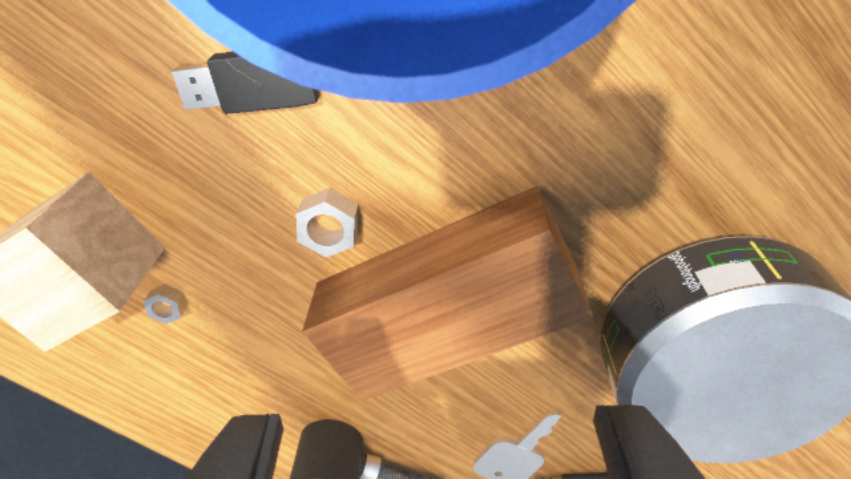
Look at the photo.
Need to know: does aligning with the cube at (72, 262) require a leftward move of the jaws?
Yes.
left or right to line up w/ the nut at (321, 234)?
Going by the photo, left.
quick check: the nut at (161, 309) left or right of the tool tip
Left, that's it.
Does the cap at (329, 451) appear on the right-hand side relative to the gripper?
No.
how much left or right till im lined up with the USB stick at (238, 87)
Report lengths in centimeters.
I'd say 5.7 cm left.
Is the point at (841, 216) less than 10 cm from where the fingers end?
No.
